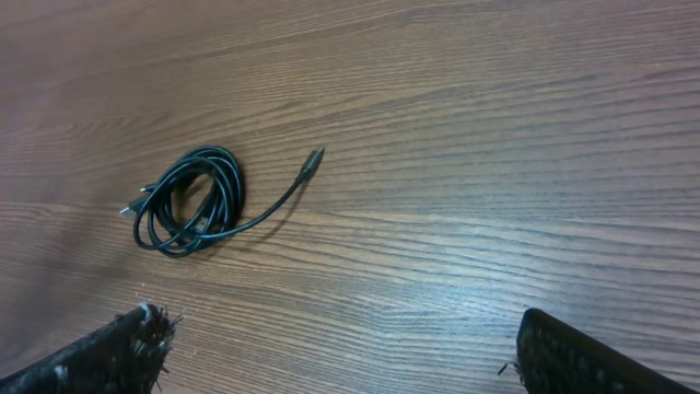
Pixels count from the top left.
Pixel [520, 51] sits 305 mm from the camera.
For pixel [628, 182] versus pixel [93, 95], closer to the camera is pixel [628, 182].
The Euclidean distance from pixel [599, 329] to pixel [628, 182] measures 102 mm.
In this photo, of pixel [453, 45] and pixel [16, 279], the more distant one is pixel [16, 279].
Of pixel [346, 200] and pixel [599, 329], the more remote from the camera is pixel [346, 200].
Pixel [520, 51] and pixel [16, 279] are 605 mm apart.
